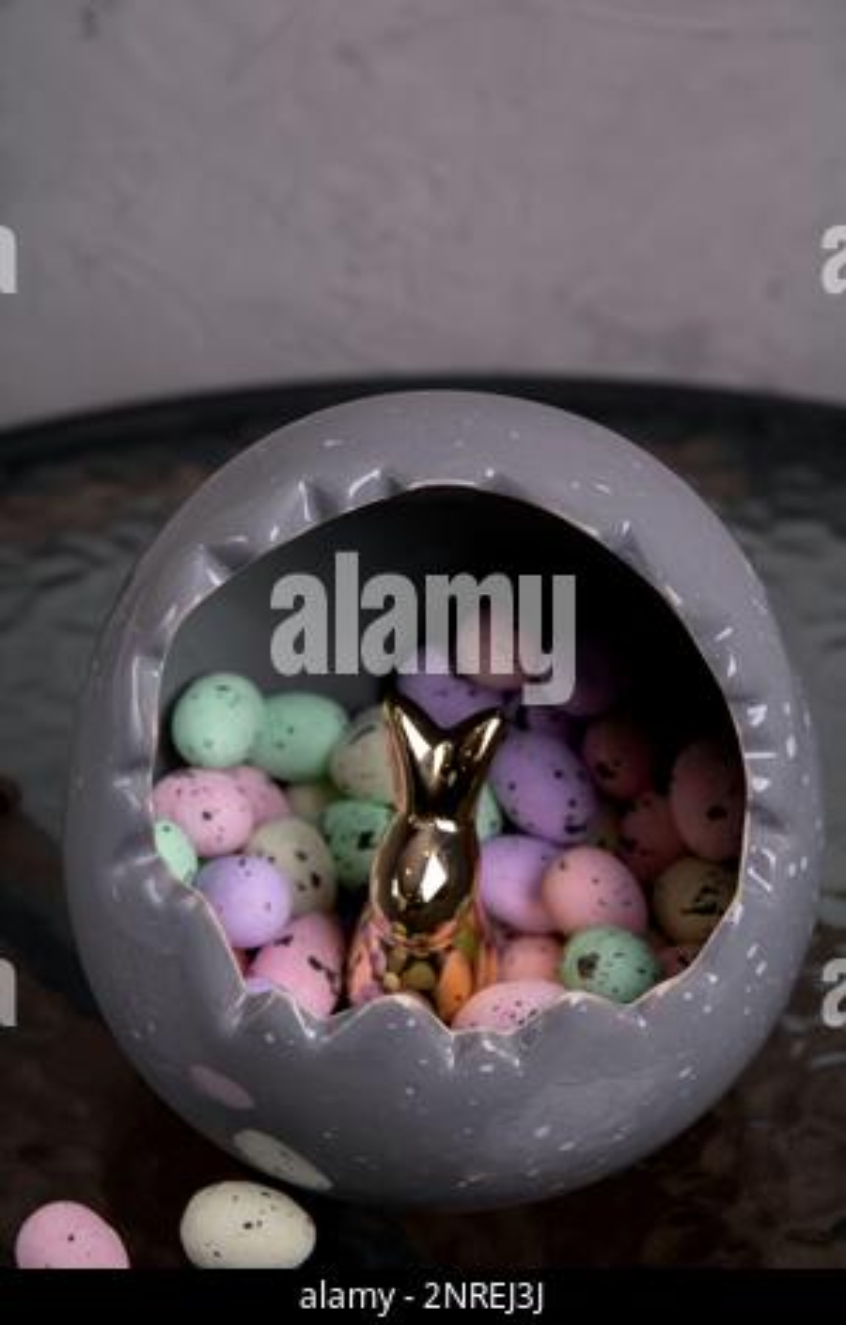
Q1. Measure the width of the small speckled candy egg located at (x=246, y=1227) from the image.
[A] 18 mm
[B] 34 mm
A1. [A]

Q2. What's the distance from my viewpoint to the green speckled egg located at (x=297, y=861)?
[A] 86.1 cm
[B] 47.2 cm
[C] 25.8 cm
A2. [A]

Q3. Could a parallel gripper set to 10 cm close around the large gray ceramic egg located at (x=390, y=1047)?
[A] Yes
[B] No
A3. [B]

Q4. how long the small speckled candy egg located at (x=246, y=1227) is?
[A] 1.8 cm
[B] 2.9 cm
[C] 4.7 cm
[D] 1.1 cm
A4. [B]

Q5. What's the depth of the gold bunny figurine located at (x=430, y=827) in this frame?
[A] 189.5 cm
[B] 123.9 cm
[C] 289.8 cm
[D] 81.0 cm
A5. [D]

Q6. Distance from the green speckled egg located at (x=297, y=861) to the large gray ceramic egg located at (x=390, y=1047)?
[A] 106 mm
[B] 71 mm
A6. [A]

